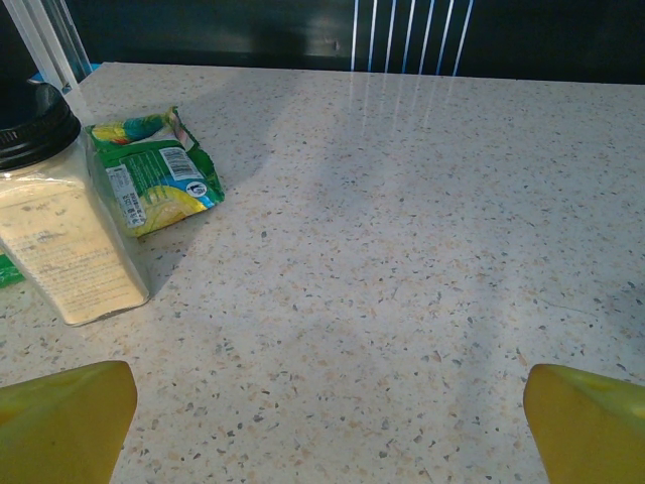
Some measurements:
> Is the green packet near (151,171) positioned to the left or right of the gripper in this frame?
Left.
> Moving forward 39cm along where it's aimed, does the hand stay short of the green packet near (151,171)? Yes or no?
No.
